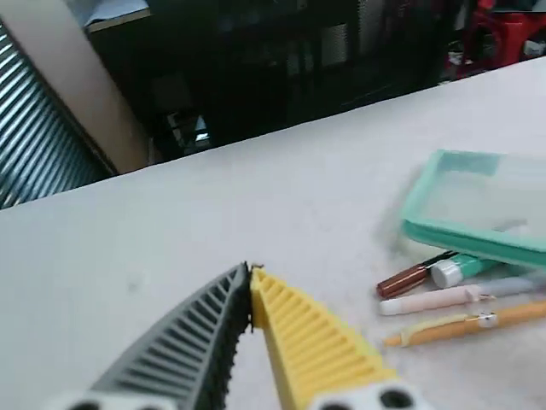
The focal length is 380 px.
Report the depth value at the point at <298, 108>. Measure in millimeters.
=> The camera is 637 mm from the point at <298, 108>.
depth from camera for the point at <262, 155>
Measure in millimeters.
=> I'd say 507 mm.
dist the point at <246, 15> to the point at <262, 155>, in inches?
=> The distance is about 7.1 in.
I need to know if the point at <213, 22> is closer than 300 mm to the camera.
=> Nope.
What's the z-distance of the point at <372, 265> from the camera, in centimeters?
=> The depth is 32.9 cm.
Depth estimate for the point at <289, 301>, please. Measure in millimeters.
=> It's roughly 115 mm from the lens.
